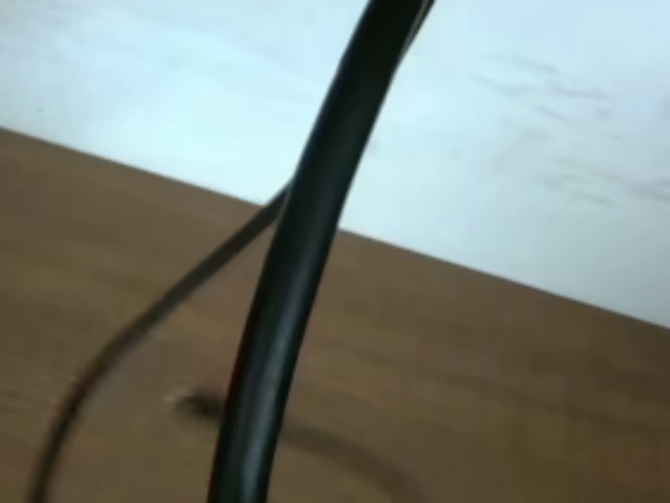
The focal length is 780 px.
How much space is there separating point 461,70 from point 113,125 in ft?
0.916

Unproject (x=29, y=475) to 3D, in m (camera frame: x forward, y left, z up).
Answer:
(0.481, 0.200, -0.147)

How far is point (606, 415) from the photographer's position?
62.3 cm

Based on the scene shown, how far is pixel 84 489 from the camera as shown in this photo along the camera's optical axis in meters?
0.485

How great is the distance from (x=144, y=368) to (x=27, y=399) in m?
0.084

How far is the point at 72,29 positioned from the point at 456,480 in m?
0.425

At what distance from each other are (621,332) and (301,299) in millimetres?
643

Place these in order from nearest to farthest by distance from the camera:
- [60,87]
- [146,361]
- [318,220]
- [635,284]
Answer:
[318,220] < [146,361] < [60,87] < [635,284]

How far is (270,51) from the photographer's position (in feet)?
1.743

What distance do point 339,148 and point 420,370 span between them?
53.4 cm

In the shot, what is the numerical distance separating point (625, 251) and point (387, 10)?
582 millimetres

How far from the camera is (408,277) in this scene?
65.4cm

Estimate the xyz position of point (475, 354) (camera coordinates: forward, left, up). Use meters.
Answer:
(0.625, -0.108, -0.081)

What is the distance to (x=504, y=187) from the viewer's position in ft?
1.950

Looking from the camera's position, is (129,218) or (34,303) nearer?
(34,303)

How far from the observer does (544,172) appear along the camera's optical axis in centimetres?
57.6

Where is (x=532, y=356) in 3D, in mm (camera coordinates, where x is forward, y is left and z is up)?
(637, -154, -84)

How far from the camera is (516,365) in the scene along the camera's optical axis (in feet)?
2.063

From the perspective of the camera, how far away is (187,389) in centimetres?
54.5

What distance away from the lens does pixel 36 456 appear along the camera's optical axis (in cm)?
48.9

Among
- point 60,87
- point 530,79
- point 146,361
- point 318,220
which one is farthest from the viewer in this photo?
point 60,87

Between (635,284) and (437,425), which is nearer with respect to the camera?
(437,425)

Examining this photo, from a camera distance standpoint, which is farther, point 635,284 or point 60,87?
point 635,284
